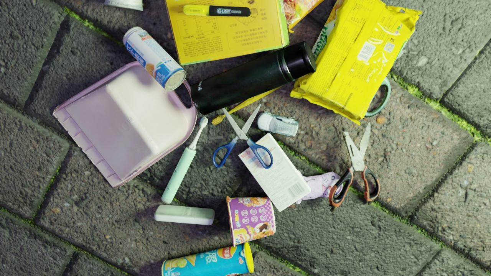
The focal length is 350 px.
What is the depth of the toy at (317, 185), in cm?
79.2
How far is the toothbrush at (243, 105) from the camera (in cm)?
75.0
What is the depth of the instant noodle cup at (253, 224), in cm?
78.8
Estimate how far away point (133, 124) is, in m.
0.705
